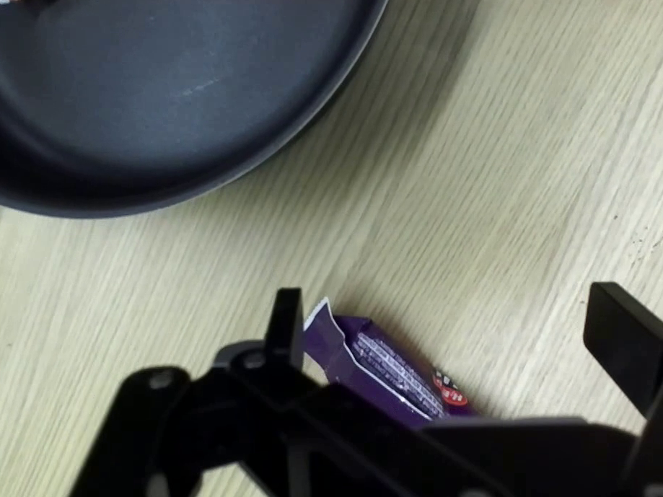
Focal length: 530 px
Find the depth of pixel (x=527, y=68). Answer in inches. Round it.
10 in
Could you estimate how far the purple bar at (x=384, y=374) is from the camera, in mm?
240 mm
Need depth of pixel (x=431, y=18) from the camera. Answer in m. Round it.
0.25 m
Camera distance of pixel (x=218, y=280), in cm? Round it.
28 cm
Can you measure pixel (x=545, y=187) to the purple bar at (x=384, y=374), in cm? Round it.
12 cm
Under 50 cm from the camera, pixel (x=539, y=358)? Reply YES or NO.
YES
